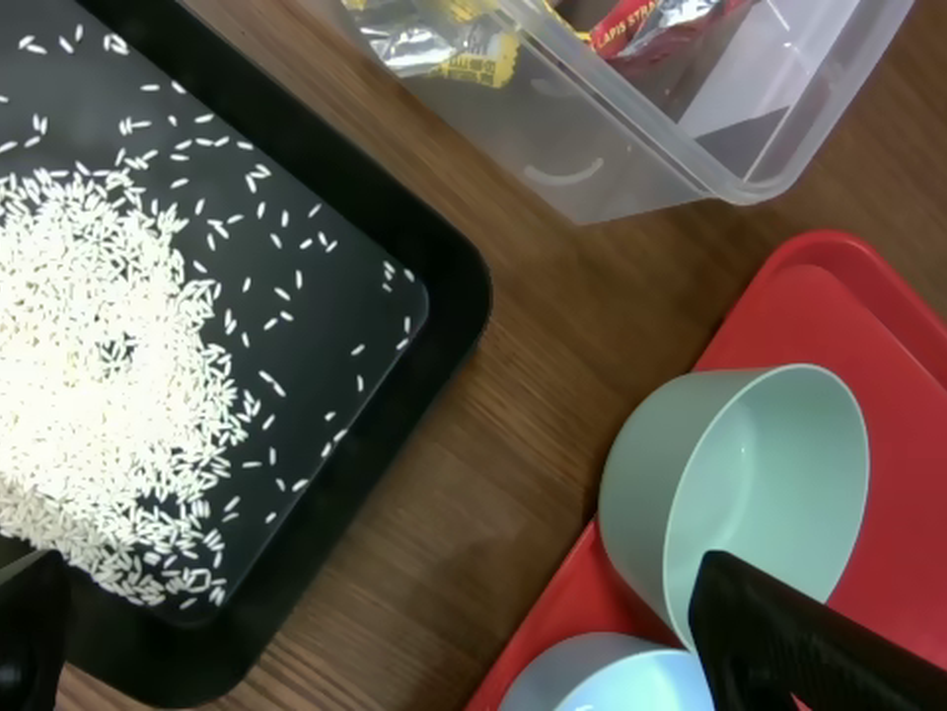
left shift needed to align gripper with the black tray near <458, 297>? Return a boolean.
false
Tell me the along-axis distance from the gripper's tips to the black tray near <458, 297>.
6.2 inches
